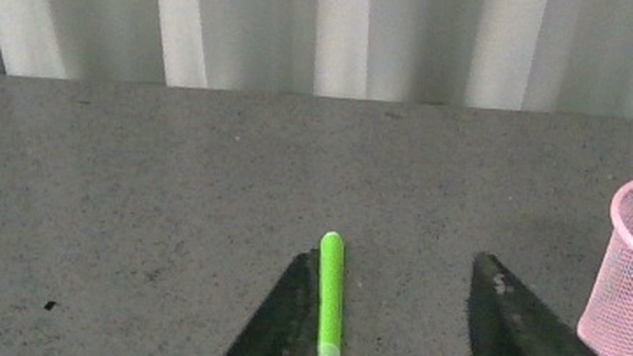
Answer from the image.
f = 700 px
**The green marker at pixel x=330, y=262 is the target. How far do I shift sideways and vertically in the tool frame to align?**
To line the gripper up with the green marker at pixel x=330, y=262 in its own frame, it should move 0.4 centimeters left and 23.2 centimeters down.

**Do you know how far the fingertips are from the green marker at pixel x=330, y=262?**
Around 36.2 centimeters to the green marker at pixel x=330, y=262.

